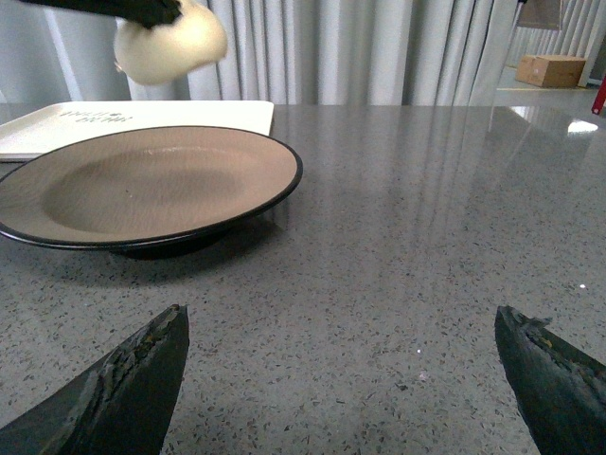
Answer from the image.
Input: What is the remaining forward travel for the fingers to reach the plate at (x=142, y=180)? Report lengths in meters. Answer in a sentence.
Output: Looking down the gripper's axis, the fingertips are behind the plate at (x=142, y=180) by 0.247 m.
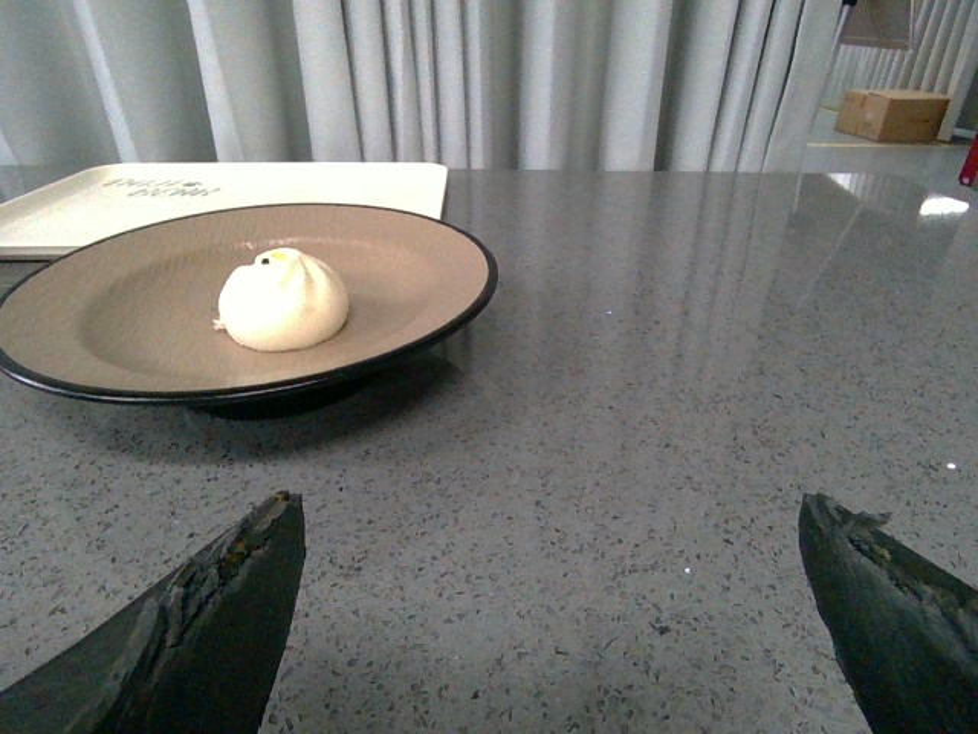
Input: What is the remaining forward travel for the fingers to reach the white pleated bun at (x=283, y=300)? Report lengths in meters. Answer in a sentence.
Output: Looking down the gripper's axis, the fingertips are behind the white pleated bun at (x=283, y=300) by 0.170 m.
